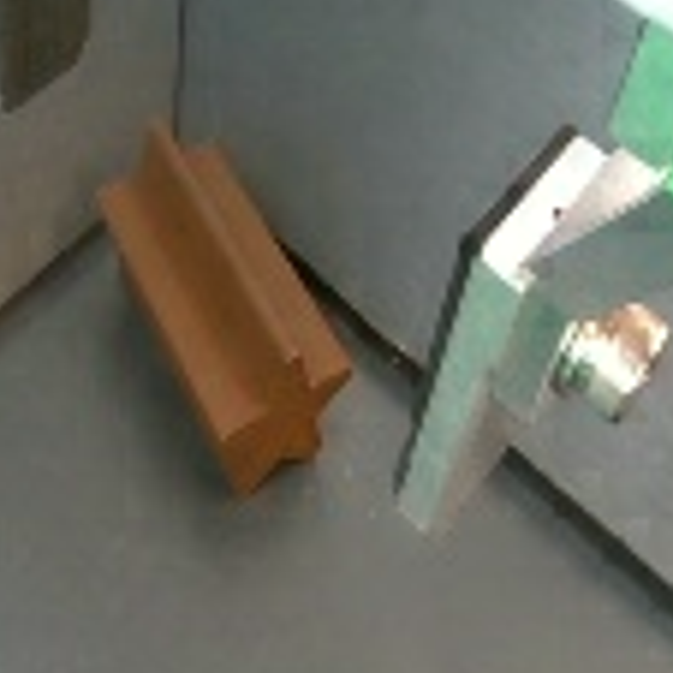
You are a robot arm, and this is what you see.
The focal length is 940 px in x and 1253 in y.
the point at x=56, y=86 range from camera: 369 mm
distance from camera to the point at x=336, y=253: 380 mm
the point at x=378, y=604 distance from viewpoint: 323 mm
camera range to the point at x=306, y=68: 391 mm
